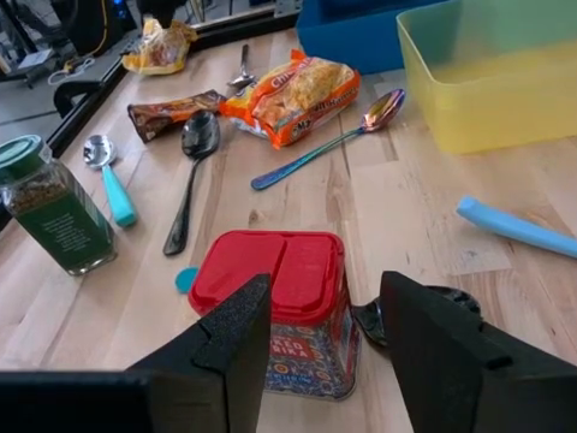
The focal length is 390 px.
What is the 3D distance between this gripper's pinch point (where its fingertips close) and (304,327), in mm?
49

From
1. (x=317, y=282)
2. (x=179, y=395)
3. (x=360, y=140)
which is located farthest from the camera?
(x=360, y=140)

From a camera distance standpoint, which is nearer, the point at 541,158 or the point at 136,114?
the point at 541,158

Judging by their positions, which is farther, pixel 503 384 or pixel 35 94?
pixel 35 94

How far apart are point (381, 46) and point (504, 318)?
0.346 metres

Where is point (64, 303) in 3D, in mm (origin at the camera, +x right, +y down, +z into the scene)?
(-174, 68, 300)

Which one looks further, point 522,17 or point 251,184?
point 522,17

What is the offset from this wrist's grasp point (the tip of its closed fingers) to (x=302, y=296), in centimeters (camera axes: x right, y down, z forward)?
(-0.5, 1.2, 4.5)

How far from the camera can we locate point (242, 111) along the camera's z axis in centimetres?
41.2

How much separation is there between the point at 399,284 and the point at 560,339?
0.158 m

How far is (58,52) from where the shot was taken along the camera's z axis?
4050 mm

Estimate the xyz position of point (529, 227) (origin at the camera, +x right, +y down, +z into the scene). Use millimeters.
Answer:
(149, 7, 238)

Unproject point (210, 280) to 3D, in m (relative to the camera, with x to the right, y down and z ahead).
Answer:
(-0.034, 0.028, 0.171)

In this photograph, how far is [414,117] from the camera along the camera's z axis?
37.9 centimetres

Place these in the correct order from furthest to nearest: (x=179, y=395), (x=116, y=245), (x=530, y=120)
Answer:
(x=116, y=245) > (x=530, y=120) > (x=179, y=395)

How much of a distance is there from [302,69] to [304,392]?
1.032 ft

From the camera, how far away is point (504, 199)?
0.905ft

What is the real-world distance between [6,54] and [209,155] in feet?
15.617

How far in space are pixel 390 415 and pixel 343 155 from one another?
0.230 meters

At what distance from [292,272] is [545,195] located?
20.9cm

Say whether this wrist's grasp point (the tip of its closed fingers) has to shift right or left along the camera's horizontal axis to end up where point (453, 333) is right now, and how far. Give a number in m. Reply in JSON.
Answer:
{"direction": "right", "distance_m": 0.019}

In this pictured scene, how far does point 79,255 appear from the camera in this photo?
0.310 meters

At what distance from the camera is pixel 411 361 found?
82 millimetres

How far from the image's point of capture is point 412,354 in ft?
0.270

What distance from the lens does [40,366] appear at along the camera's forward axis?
0.856 feet

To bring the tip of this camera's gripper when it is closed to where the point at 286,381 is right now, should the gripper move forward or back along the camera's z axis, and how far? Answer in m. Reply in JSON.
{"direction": "forward", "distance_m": 0.089}

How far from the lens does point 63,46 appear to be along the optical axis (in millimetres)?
4127
